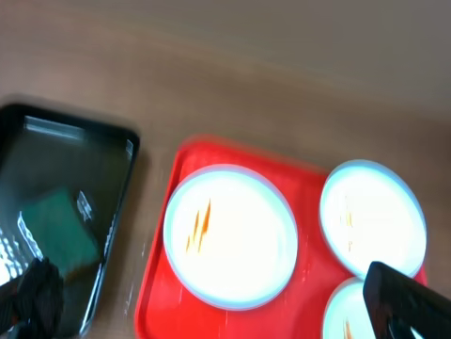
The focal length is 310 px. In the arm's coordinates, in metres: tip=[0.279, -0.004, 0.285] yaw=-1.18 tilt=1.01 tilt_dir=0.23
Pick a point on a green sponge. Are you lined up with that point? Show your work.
Green sponge: at (65, 241)
Spot straight below the gripper: (146, 329)
Gap right in the picture ≈ -0.101 m
Gap up in the picture ≈ 0.083 m
Picture right, in the arm's axes = (cos(yaw), sin(yaw)) = (cos(-1.18), sin(-1.18)) = (0.381, -0.925)
Picture up, in the arm's axes = (-sin(yaw), cos(yaw)) = (0.925, 0.381)
Move = gap right * picture right + gap up * picture up = -0.101 * (0.381, -0.925) + 0.083 * (0.925, 0.381) = (0.038, 0.125) m
New position = tip + move = (0.279, -0.004) + (0.038, 0.125) = (0.317, 0.121) m
Length of the move = sqrt(0.038^2 + 0.125^2) = 0.131 m
Lined up (within 0.02 m)? 0.131 >= 0.02, so no
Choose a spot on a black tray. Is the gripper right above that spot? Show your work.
Black tray: at (44, 152)
Spot straight below the gripper: (146, 329)
Gap right in the picture ≈ -0.163 m
Gap up in the picture ≈ 0.211 m
Picture right, in the arm's axes = (cos(yaw), sin(yaw)) = (cos(-1.18), sin(-1.18)) = (0.381, -0.925)
Picture up, in the arm's axes = (-sin(yaw), cos(yaw)) = (0.925, 0.381)
Move = gap right * picture right + gap up * picture up = -0.163 * (0.381, -0.925) + 0.211 * (0.925, 0.381) = (0.133, 0.231) m
New position = tip + move = (0.279, -0.004) + (0.133, 0.231) = (0.412, 0.227) m
Length of the move = sqrt(0.133^2 + 0.231^2) = 0.267 m
Lined up (within 0.02 m)? 0.267 >= 0.02, so no
